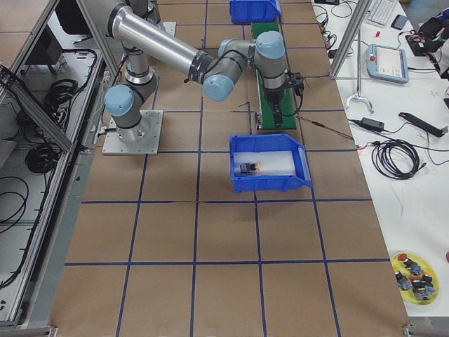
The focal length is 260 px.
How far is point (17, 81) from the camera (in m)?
1.458
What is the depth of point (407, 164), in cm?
122.0
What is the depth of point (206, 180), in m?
1.110
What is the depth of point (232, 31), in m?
1.618
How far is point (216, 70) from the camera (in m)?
0.691
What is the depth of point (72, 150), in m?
2.013
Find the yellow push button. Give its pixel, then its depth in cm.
(245, 168), 107.3 cm
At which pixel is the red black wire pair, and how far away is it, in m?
(312, 121), 1.263 m
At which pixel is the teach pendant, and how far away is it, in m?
(384, 62), 1.535 m
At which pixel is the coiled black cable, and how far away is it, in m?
(396, 159), 1.236 m
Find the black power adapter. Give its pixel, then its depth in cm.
(376, 125), 131.3 cm
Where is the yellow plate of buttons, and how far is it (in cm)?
(417, 281), 94.9 cm
